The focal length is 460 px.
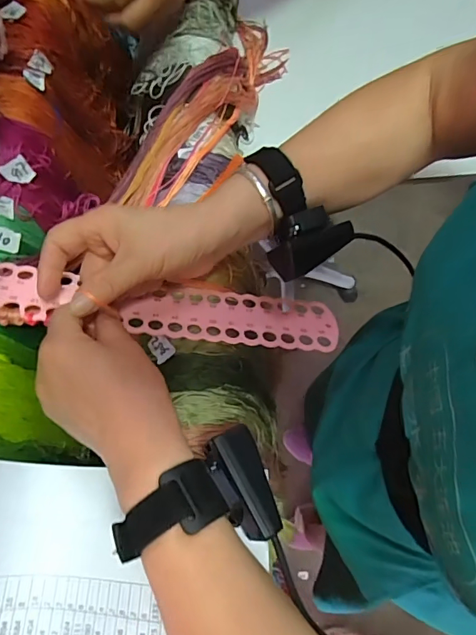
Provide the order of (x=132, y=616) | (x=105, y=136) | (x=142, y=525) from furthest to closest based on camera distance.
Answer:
(x=105, y=136)
(x=132, y=616)
(x=142, y=525)

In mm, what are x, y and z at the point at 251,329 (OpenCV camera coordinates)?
(12, 10, 388)

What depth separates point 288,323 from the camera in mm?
399

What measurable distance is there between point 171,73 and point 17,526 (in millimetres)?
463

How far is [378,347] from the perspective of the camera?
0.440 meters

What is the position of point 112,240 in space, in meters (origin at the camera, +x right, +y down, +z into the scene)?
(-0.093, -0.057, 0.338)

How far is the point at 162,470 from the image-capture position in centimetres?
25.2

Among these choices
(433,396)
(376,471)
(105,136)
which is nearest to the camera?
(433,396)

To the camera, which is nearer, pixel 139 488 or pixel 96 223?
pixel 139 488

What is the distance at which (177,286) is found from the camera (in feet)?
1.318

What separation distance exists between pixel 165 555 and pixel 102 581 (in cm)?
14.5

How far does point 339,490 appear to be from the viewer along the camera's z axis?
0.408 metres

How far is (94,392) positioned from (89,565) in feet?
0.518

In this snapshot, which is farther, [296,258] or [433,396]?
[296,258]

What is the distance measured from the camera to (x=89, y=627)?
32.5cm

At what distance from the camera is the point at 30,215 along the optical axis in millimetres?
419

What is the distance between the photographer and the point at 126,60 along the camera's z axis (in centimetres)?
65.0

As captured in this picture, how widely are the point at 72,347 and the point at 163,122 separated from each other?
0.292 metres

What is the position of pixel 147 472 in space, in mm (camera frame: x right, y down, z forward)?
(-49, 85, 250)

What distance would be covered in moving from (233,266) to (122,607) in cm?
28.5

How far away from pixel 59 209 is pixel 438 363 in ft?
1.231

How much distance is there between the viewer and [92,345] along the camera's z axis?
29.3 cm
